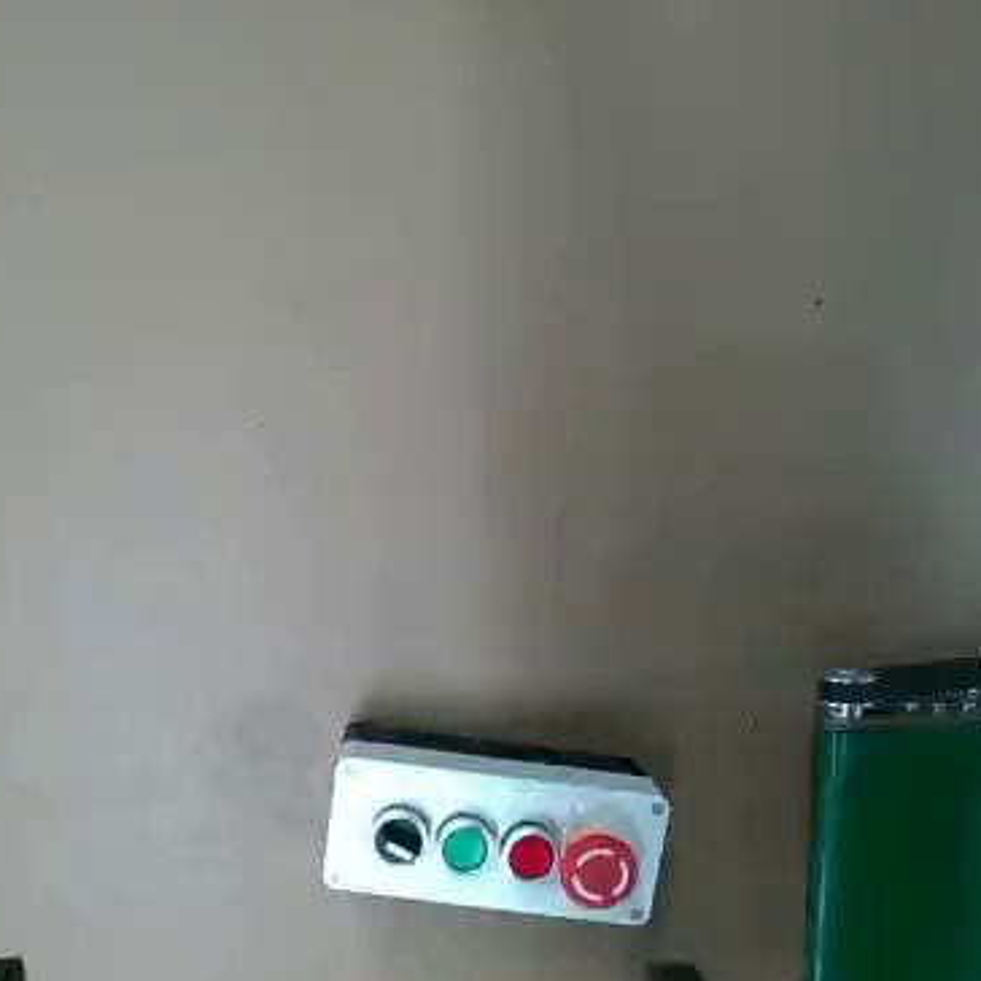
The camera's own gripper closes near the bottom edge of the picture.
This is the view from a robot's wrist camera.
Q: What's the remaining forward stroke to the control box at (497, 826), in inches? Number only.
A: 14.3
Q: Would you say the control box is left or right of the gripper?
A: right
